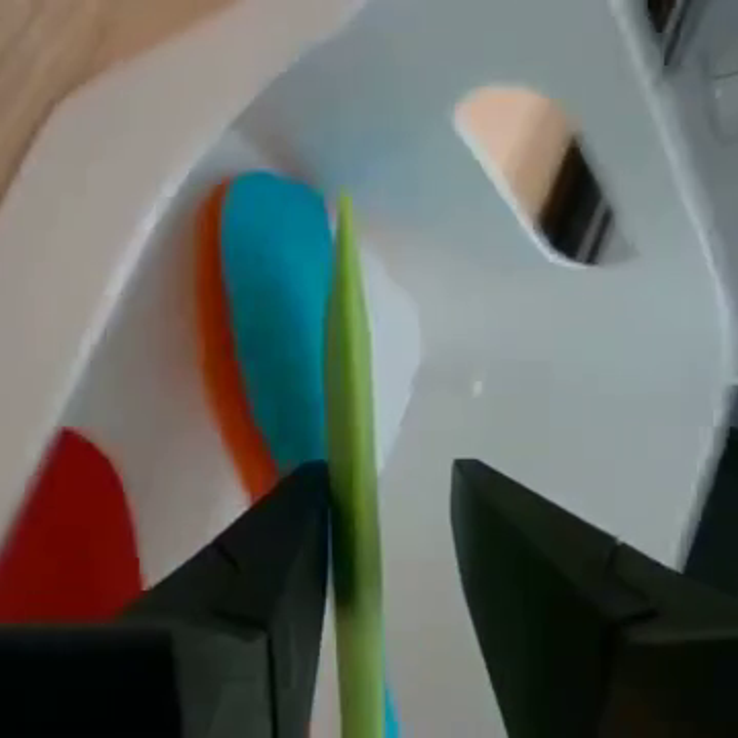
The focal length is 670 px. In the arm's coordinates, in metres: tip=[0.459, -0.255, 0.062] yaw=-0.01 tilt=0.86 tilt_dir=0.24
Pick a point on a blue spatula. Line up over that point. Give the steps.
Blue spatula: at (281, 308)
Where the gripper would land: (187, 432)
Offset right in the picture ≈ 0.011 m
Offset up in the picture ≈ 0.027 m
Picture right, in the arm's axes = (cos(yaw), sin(yaw)) = (cos(-0.01), sin(-0.01)) = (1.000, -0.010)
Picture up, in the arm's axes = (-sin(yaw), cos(yaw)) = (0.010, 1.000)
Move = offset right × picture right + offset up × picture up = 0.011 × (1.000, -0.010) + 0.027 × (0.010, 1.000) = (0.011, 0.027) m
Goal = tip + move = (0.459, -0.255) + (0.011, 0.027) = (0.470, -0.228) m
Distance to move = √(0.011² + 0.027²) = 0.029 m
Already lined up (within 0.02 m)? 0.029 ≥ 0.02, so no
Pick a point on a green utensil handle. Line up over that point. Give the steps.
Green utensil handle: at (351, 413)
Where the gripper would land: (187, 432)
Offset right in the picture ≈ -0.006 m (measured parallel to the ground, though from here the point appears right of the landing spot)
Offset up in the picture ≈ 0.014 m
Picture right, in the arm's axes = (cos(yaw), sin(yaw)) = (cos(-0.01), sin(-0.01)) = (1.000, -0.010)
Picture up, in the arm's axes = (-sin(yaw), cos(yaw)) = (0.010, 1.000)
Move = offset right × picture right + offset up × picture up = -0.006 × (1.000, -0.010) + 0.014 × (0.010, 1.000) = (-0.006, 0.014) m
Goal = tip + move = (0.459, -0.255) + (-0.006, 0.014) = (0.453, -0.241) m
Distance to move = √((-0.006)² + 0.014²) = 0.015 m
Already lined up (within 0.02 m)? 0.015 < 0.02, so yes
